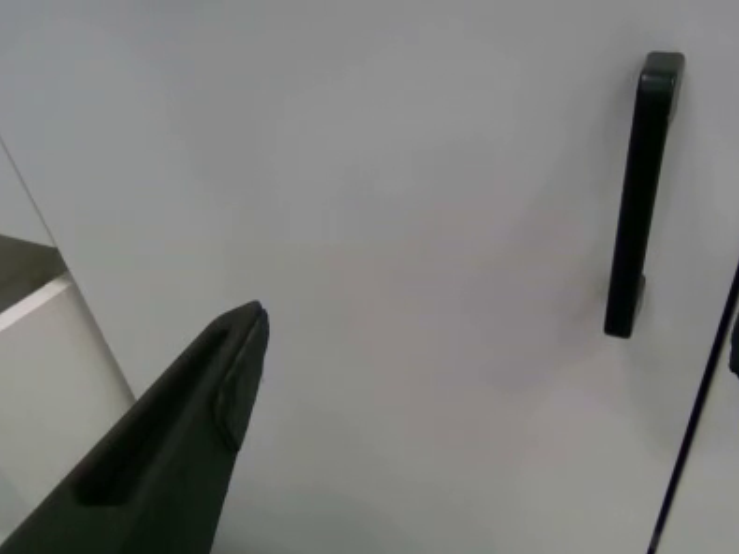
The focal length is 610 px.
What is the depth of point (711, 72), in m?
0.189
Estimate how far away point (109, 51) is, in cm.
27.5
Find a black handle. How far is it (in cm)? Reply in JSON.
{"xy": [657, 92], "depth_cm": 17.6}
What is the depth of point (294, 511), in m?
0.488
